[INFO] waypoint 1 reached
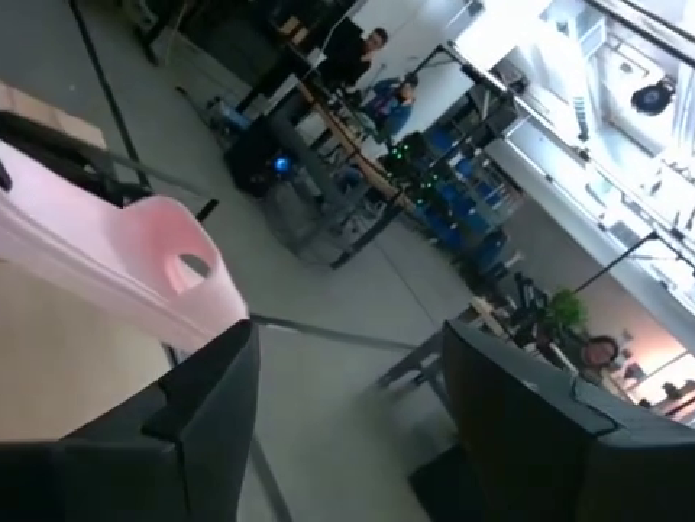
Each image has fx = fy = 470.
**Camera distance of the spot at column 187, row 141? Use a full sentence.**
Measured from the camera, the spot at column 187, row 141 is 3.49m away.

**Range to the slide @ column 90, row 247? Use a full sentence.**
The distance from the camera to the slide @ column 90, row 247 is 0.23m.

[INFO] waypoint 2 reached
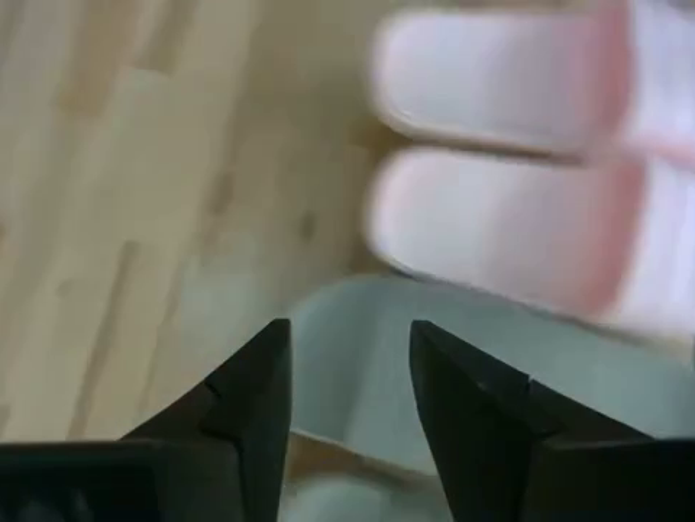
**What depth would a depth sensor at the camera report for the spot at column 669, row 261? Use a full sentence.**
The distance from the camera to the spot at column 669, row 261 is 0.26m.

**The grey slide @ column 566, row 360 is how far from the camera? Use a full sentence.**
The camera's distance to the grey slide @ column 566, row 360 comes out to 0.30m.

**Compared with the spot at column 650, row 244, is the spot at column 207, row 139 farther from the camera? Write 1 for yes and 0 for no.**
1

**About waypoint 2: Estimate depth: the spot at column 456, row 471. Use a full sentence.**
The estimated depth of the spot at column 456, row 471 from the camera is 0.08m.

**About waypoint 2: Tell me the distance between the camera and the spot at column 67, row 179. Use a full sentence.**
The estimated depth of the spot at column 67, row 179 from the camera is 0.33m.

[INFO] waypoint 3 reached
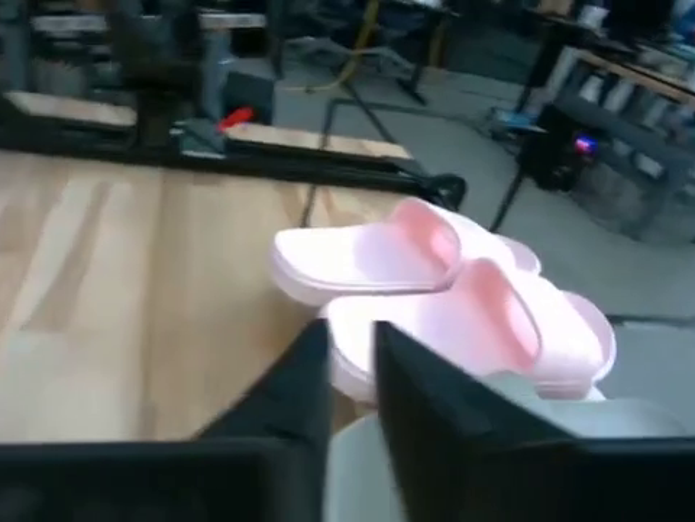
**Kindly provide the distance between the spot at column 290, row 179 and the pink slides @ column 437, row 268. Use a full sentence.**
Measured in 3D, the distance from the spot at column 290, row 179 to the pink slides @ column 437, row 268 is 0.30m.

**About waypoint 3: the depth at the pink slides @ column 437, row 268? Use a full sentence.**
From where the picture was taken, the pink slides @ column 437, row 268 are about 0.39m away.

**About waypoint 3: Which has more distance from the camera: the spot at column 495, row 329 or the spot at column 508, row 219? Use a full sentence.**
Of the spot at column 508, row 219 and the spot at column 495, row 329, the more remote from the camera is the spot at column 508, row 219.

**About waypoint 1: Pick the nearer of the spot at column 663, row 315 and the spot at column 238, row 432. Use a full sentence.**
The spot at column 663, row 315 and the spot at column 238, row 432 differ in depth, and the closer of them is the spot at column 238, row 432.

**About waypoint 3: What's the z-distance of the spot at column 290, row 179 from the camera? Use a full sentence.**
As far as I can tell, the spot at column 290, row 179 is 0.62m from the camera.

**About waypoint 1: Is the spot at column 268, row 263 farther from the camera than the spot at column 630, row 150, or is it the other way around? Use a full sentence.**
Of the spot at column 268, row 263 and the spot at column 630, row 150, the one with the larger depth is the spot at column 630, row 150.

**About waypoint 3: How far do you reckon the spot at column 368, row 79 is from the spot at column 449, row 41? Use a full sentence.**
The distance from the spot at column 368, row 79 to the spot at column 449, row 41 is 0.83m.

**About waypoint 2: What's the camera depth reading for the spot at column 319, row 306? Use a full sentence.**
The spot at column 319, row 306 lies at roughly 0.28m from the camera.

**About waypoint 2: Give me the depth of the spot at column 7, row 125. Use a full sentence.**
As far as I can tell, the spot at column 7, row 125 is 0.34m from the camera.

